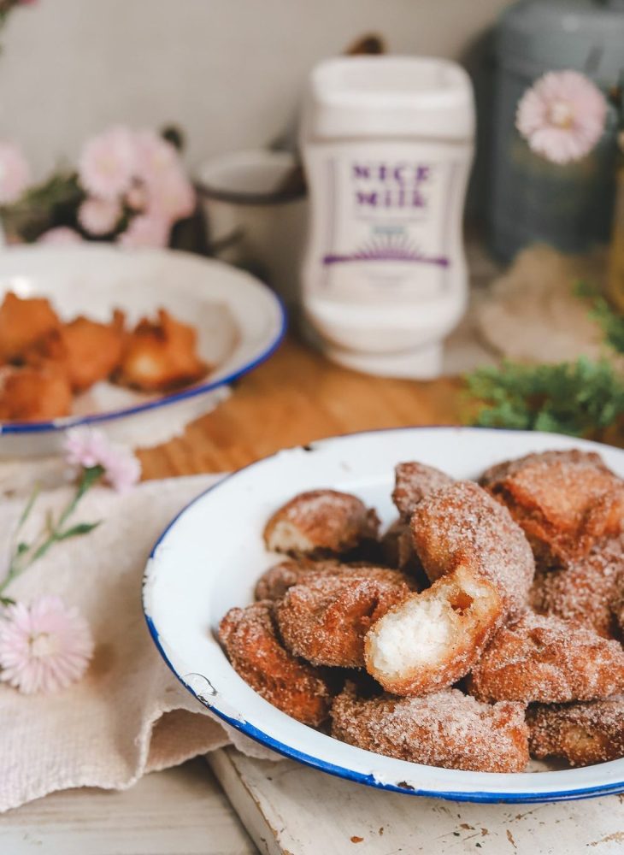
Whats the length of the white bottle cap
80mm

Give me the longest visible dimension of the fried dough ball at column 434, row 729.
64mm

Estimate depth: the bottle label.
727mm

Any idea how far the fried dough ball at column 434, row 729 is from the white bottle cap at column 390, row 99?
342mm

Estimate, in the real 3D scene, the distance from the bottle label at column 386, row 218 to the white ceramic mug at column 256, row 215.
111mm

